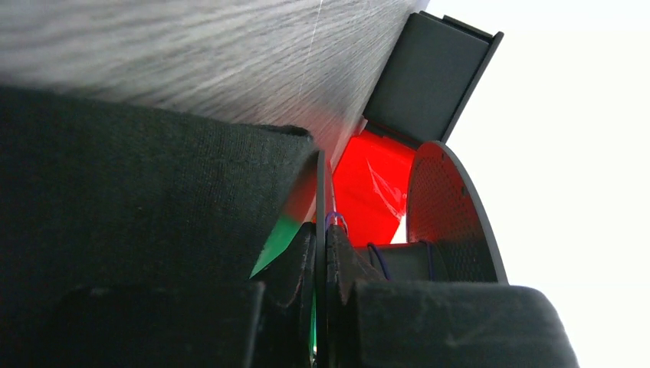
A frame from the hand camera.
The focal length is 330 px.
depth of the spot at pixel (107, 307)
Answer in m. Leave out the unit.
0.032
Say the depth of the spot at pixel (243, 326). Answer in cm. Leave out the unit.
3.2
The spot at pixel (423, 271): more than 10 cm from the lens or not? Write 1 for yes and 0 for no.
1
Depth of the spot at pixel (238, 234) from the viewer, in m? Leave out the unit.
0.094
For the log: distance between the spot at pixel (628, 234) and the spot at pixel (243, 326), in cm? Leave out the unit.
70.8
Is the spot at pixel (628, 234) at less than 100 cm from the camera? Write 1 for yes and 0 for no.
1
